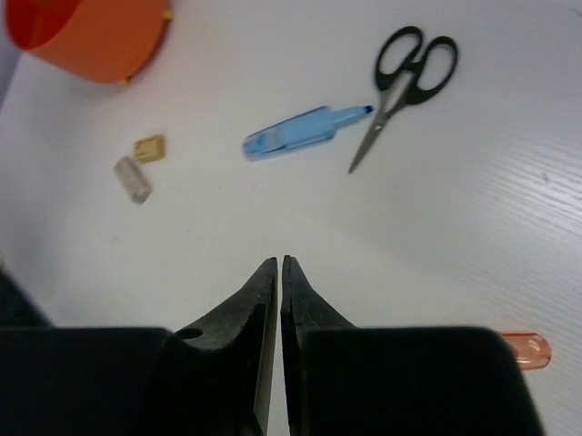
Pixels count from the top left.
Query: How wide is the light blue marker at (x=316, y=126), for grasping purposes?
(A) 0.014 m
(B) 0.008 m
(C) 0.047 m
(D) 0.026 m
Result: (D)
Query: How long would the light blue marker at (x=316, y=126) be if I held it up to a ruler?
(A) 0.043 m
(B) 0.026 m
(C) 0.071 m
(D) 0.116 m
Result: (D)
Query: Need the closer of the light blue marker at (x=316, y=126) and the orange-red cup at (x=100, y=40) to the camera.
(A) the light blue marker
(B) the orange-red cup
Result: (A)
